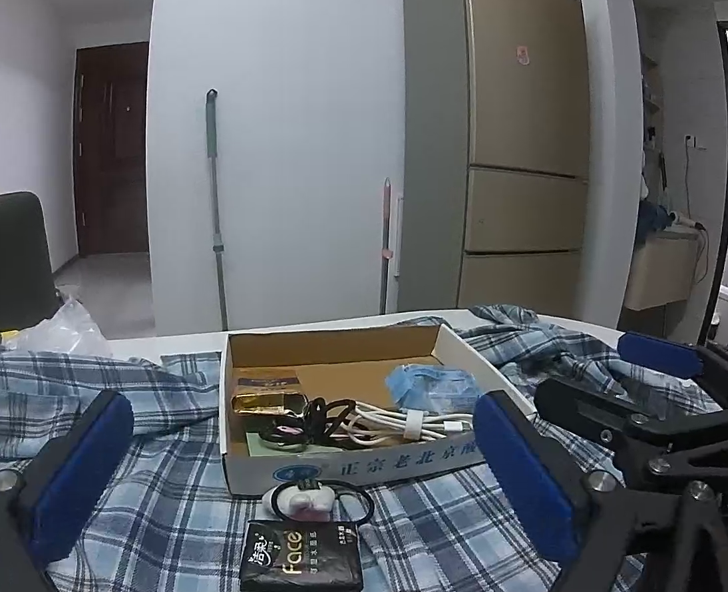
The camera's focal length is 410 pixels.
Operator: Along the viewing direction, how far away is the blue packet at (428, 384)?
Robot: 13.2 inches
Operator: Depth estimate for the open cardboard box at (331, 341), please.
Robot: 16.9 inches
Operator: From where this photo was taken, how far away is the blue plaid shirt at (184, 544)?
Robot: 7.9 inches
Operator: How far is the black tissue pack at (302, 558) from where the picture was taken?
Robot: 7.3 inches
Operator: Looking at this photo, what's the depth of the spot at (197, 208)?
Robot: 51.9 inches
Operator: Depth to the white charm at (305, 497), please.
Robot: 8.4 inches
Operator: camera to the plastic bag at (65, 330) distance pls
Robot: 13.2 inches
